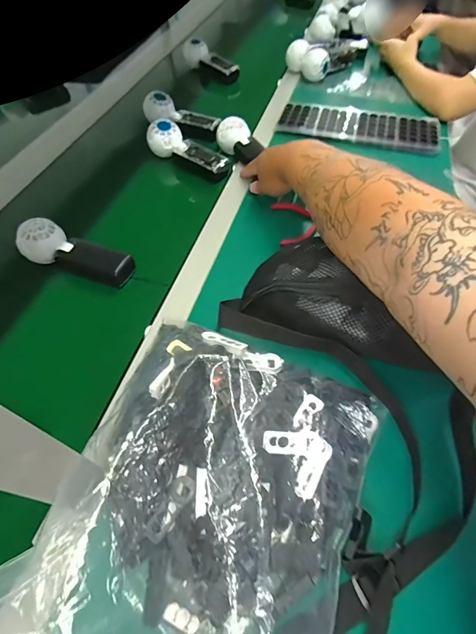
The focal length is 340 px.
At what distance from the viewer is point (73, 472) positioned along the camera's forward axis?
0.272m

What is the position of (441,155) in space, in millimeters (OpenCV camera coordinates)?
(387, -308, 656)

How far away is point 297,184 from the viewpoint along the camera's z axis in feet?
1.388

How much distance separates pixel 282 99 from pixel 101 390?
0.735 meters

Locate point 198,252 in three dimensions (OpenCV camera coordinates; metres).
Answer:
(-0.060, -0.097, 0.523)

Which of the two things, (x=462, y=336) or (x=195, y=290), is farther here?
(x=195, y=290)

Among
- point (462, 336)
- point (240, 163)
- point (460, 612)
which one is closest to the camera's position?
point (462, 336)

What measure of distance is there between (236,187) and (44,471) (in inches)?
20.54

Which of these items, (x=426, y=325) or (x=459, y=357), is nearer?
(x=459, y=357)

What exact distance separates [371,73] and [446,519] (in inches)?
39.98

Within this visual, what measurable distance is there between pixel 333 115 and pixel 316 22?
1.267ft

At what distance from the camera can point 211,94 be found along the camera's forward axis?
92.0 centimetres

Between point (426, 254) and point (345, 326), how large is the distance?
0.130 m

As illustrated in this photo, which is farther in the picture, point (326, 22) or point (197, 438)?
point (326, 22)

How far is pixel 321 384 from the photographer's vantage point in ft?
1.222

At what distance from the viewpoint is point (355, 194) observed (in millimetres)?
309

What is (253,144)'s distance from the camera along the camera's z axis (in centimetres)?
63.3

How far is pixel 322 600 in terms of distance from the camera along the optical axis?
0.892 ft

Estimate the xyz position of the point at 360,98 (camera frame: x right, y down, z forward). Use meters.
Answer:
(0.294, -0.528, 0.831)

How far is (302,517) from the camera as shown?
28.2cm

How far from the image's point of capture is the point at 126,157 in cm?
105.8

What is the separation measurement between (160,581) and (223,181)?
0.592 meters

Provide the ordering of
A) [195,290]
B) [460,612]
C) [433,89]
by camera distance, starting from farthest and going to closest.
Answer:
[433,89] > [195,290] > [460,612]
